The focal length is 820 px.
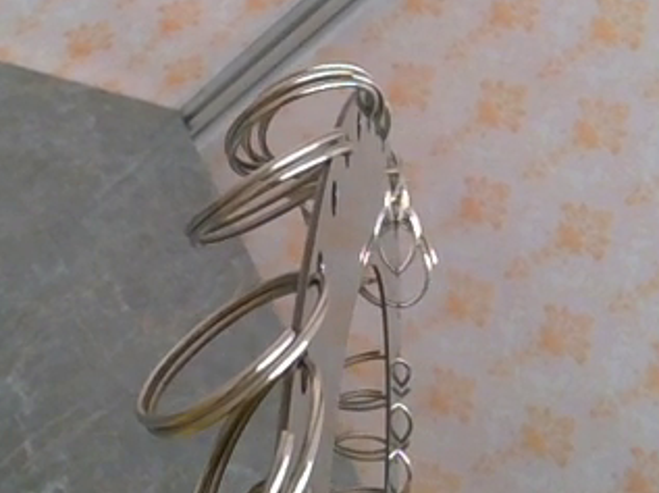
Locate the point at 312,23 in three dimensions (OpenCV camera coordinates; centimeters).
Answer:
(-1.9, -23.6, 87.0)

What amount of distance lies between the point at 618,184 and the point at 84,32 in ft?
1.64

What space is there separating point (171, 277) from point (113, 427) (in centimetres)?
18.5

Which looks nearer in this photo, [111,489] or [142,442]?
[111,489]

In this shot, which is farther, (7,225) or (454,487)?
(454,487)

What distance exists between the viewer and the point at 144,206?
2.423ft

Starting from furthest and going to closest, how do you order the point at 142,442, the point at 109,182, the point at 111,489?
the point at 109,182 → the point at 142,442 → the point at 111,489

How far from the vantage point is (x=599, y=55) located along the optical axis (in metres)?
0.76

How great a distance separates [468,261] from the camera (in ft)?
2.64

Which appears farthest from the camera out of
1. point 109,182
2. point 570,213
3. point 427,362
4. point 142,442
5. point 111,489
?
point 427,362

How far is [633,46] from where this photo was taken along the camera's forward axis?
2.442ft

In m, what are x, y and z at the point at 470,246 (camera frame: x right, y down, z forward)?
(0.134, 0.000, 0.805)

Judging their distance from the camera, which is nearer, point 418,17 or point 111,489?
point 111,489

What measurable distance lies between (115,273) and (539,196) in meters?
0.39

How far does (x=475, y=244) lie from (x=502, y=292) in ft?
0.17

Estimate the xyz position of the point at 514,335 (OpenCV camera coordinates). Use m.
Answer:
(0.170, 0.083, 0.782)

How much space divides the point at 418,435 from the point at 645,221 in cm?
29.0

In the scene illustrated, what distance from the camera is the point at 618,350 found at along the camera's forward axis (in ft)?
2.42

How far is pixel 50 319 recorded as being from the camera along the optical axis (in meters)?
0.56

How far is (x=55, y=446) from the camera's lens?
504mm

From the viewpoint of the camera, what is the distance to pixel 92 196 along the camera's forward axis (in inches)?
26.91

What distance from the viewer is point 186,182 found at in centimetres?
82.5

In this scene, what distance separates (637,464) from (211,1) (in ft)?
1.89
